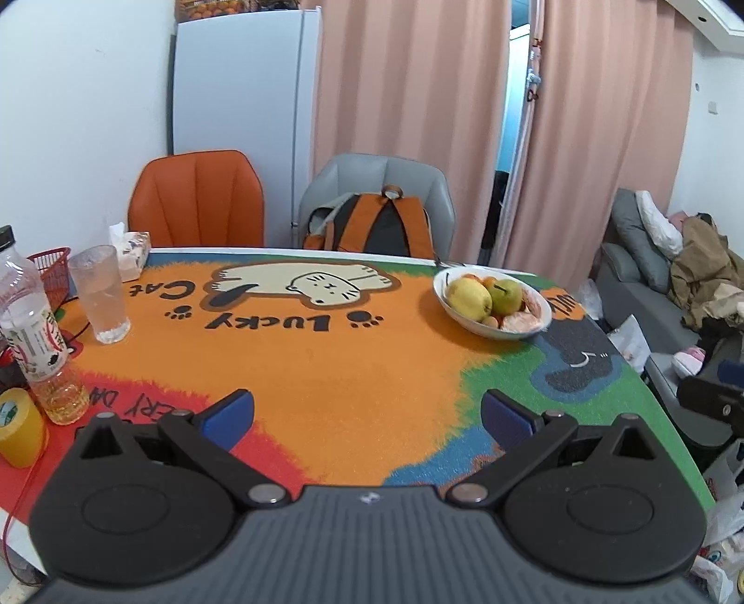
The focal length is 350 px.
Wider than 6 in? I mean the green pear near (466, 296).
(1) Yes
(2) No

2

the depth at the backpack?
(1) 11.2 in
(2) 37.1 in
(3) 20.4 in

2

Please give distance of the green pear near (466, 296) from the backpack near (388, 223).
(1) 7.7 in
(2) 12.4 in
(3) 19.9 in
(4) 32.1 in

3

